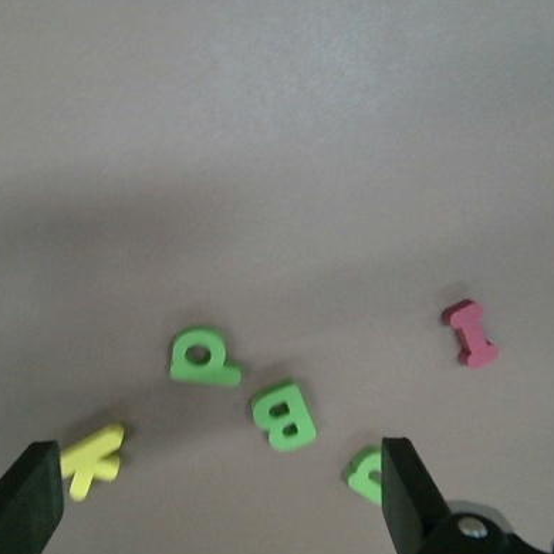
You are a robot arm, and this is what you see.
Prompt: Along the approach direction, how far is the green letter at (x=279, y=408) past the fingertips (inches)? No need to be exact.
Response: 4 inches

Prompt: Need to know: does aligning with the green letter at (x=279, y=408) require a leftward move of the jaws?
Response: No

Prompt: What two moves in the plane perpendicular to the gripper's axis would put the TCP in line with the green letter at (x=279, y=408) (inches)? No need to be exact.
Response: 1 inch to the right, then 1 inch down

